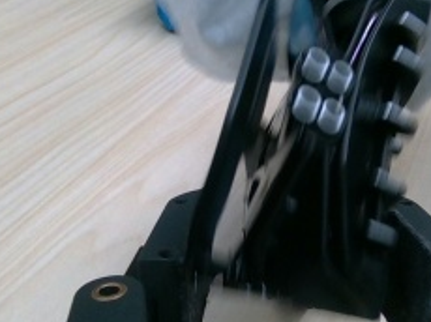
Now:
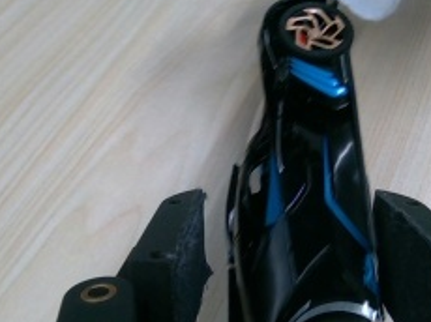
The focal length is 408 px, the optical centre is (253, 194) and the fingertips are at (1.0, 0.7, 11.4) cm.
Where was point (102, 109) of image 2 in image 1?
[118, 162]
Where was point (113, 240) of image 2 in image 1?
[115, 258]
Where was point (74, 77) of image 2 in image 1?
[98, 136]
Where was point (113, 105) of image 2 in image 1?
[127, 161]
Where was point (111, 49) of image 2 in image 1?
[131, 121]
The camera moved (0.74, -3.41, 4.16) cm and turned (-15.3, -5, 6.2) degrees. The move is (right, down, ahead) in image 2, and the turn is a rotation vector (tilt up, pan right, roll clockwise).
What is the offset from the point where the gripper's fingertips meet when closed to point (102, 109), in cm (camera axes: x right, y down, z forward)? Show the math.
Same point in image 1: (118, 162)
Lens distortion: small
Without the rotation = (118, 162) rotated by (15.3, 5, -6.2) degrees = (142, 63)
Shift in y = 63 - 109 = -46 px
Pixels from centre = 63 - 194 = -131 px
Depth = (focal length × move down - pixels from centre × move ahead) / shift = (408 × (-3.41) - (-131) × 4.16) / (-46) = (-1391.28 - (-544.96)) / (-46) = -846.32 / (-46) = 18.4 cm
Right of the camera = (x - centre x) × depth / focal length = (102 - 253) × 18.4 / 408 = -6.8 cm
Down from the camera = (y - centre y) × depth / focal length = (109 - 194) × 18.4 / 408 = -3.8 cm
From the fingertips = (right, down, depth) - fingertips = (-6.8, -3.8, 18.4) - (1.0, 0.7, 11.4) = (-7.8, -4.5, 7.0) cm
Would the fingertips close on that exact spot? no
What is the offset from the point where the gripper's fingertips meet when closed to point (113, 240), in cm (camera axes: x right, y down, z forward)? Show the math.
Same point in image 1: (115, 258)
Lens distortion: small
Without the rotation = (115, 258) rotated by (15.3, 5, -6.2) degrees = (157, 160)
Shift in y = 160 - 240 = -80 px
Pixels from centre = 160 - 194 = -34 px
Depth = (focal length × move down - pixels from centre × move ahead) / shift = (408 × (-3.41) - (-34) × 4.16) / (-80) = (-1391.28 - (-141.44)) / (-80) = -1249.84 / (-80) = 15.6 cm
Right of the camera = (x - centre x) × depth / focal length = (113 - 253) × 15.6 / 408 = -5.4 cm
Down from the camera = (y - centre y) × depth / focal length = (240 - 194) × 15.6 / 408 = 1.8 cm
From the fingertips = (right, down, depth) - fingertips = (-5.4, 1.8, 15.6) - (1.0, 0.7, 11.4) = (-6.4, 1.1, 4.2) cm
Would the fingertips close on that exact spot? no
